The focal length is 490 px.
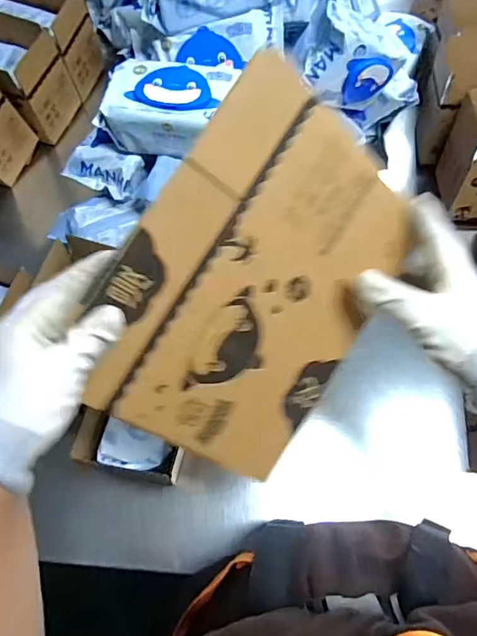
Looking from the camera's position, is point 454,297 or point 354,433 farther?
point 354,433

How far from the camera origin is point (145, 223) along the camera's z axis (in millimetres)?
341

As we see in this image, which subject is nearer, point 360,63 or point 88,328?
point 88,328

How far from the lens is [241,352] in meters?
0.400

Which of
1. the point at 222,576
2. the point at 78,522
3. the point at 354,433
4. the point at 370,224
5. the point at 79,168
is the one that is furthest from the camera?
the point at 354,433

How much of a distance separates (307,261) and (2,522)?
10.94 inches

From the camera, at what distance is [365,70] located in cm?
64.6

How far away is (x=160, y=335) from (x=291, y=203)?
0.142m

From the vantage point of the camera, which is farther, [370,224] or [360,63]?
[360,63]

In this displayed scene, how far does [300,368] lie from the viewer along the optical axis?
1.391 ft

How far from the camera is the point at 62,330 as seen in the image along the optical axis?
0.331 meters

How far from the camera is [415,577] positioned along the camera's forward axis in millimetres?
370

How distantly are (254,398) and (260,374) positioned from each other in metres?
0.021

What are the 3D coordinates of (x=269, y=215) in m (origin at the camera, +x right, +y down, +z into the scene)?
(0.024, -0.079, 0.374)

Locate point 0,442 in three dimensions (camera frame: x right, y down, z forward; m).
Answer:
(-0.139, 0.073, 0.300)

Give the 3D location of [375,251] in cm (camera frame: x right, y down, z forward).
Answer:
(12.0, -5.8, 42.5)

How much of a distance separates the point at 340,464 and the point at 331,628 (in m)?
0.561

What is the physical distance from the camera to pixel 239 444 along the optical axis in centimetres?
42.3

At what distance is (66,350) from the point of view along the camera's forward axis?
32.2cm

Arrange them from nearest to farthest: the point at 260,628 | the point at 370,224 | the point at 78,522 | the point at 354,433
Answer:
the point at 260,628
the point at 370,224
the point at 78,522
the point at 354,433

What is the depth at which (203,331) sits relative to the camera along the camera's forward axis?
38.0 centimetres

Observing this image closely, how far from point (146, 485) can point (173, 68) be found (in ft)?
1.772

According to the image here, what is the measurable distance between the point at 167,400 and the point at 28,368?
0.367ft
